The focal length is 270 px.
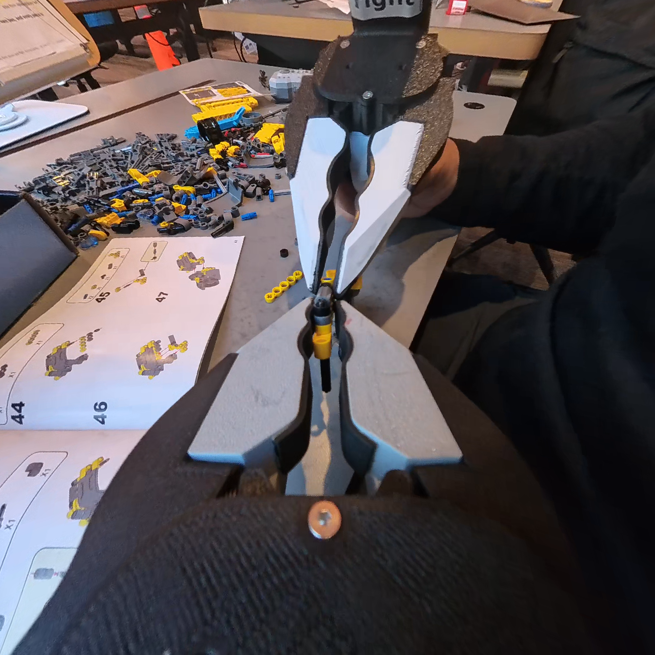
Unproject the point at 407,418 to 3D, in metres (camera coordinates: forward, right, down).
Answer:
(0.073, 0.021, 0.024)

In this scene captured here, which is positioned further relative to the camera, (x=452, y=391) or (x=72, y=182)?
(x=72, y=182)

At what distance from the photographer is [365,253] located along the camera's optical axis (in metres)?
0.139

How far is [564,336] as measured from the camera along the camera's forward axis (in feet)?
0.549

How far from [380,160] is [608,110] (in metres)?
0.975

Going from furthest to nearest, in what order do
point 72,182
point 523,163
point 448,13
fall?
point 448,13 → point 72,182 → point 523,163

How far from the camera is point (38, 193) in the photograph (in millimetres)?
309

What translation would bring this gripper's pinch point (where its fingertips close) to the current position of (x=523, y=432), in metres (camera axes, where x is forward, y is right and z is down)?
(0.021, 0.124, 0.081)

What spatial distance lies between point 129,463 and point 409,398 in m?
0.071

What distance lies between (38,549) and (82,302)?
6.43 inches

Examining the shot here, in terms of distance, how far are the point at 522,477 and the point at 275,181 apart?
354 millimetres

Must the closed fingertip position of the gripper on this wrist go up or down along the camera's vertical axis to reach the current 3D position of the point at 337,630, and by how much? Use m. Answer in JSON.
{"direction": "down", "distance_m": 0.057}

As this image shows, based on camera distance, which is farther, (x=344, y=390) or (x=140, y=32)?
(x=140, y=32)

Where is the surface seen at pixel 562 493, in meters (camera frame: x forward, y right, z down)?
(0.144, 0.123, 0.087)

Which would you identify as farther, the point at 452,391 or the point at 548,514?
the point at 452,391

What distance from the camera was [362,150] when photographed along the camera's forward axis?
6.94 inches

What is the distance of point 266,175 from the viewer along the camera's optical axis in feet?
1.110

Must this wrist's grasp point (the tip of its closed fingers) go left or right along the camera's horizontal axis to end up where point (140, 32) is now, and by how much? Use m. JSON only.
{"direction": "left", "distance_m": 1.009}

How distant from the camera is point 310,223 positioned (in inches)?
5.66

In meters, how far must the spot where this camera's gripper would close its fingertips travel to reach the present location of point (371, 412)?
0.088

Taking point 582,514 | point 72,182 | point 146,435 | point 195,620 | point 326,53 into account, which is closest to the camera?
point 195,620

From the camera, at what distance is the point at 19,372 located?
16.2 cm

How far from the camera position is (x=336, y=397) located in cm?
16.9

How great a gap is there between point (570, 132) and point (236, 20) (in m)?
0.772

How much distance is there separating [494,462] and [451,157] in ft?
0.819

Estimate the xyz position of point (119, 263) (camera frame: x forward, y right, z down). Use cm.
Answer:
(24.1, -18.2, -5.6)

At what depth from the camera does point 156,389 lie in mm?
159
